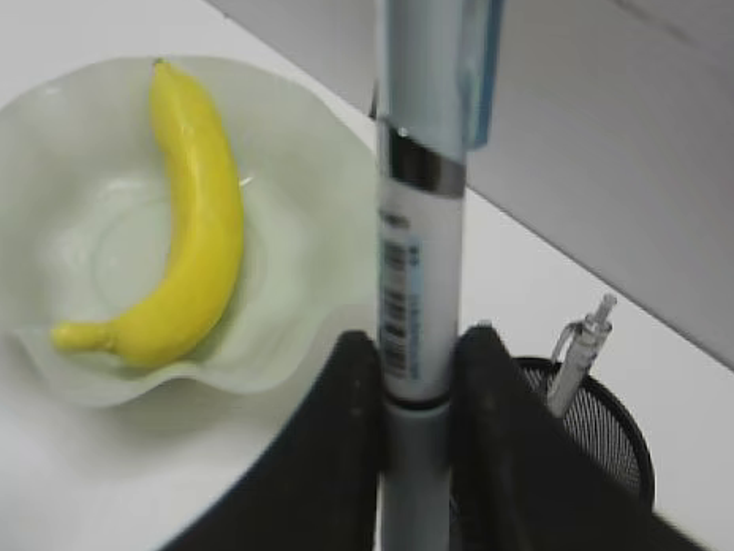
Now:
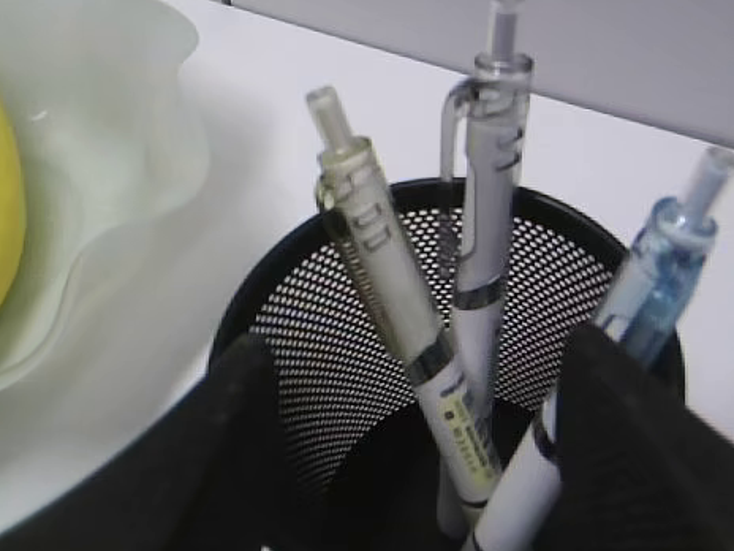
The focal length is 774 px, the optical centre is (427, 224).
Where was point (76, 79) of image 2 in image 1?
[277, 161]
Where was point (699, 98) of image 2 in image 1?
[668, 301]
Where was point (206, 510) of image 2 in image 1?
on the gripper
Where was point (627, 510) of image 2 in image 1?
on the gripper
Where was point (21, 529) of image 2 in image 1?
on the gripper
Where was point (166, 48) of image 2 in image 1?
[358, 175]
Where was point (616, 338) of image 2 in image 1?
on the gripper
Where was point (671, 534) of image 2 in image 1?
on the gripper
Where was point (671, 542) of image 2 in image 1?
on the gripper
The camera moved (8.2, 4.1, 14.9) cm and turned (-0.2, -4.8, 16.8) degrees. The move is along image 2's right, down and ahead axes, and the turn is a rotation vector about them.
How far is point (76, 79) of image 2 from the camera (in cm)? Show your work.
In image 1: (277, 161)
Lens distortion: small
Corrected for the turn = (277, 161) rotated by (0.2, 4.8, -16.8) degrees = (330, 195)
Disparity in x = 330 - 76 = 254 px
Pixels from centre = 330 - 427 = -97 px
Depth = (focal length * move right - pixels from centre * move ahead) / disparity = (774 * 8.2 - (-97) * 14.9) / 254 = (6346.8 - (-1445.3)) / 254 = 7792.1 / 254 = 30.7 cm
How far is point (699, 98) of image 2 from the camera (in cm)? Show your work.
In image 1: (668, 301)
Lens distortion: small
Corrected for the turn = (668, 301) rotated by (0.2, 4.8, -16.8) degrees = (752, 216)
Disparity in y = 216 - 98 = 118 px
Pixels from centre = 216 - 224 = -8 px
Depth = (focal length * move down - pixels from centre * move ahead) / disparity = (774 * 4.1 - (-8) * 14.9) / 118 = (3173.4 - (-119.2)) / 118 = 3292.6 / 118 = 27.9 cm
